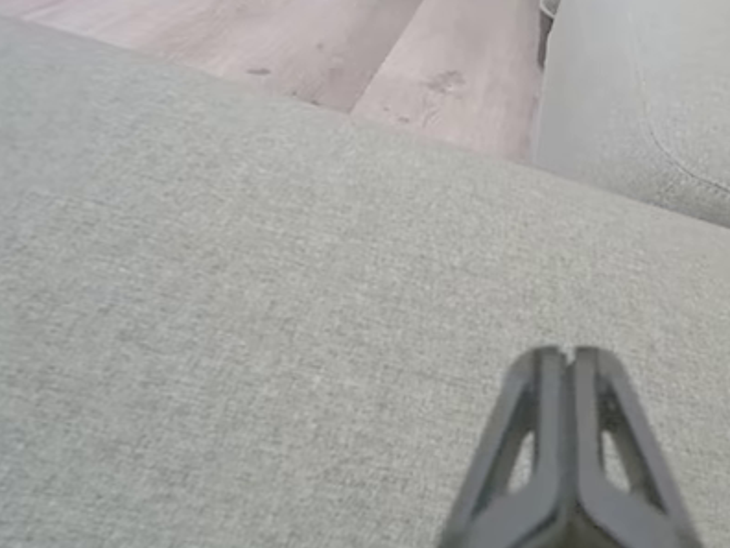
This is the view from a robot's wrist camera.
The point at (566, 100) is at a depth of 93.2 cm.
Along the camera's viewing axis, the point at (515, 76) is 170.1 cm out.
The depth of the point at (725, 120) is 63.7 cm.
Compared with the point at (277, 386), the point at (419, 305) is farther from the lens by 4.3 cm.
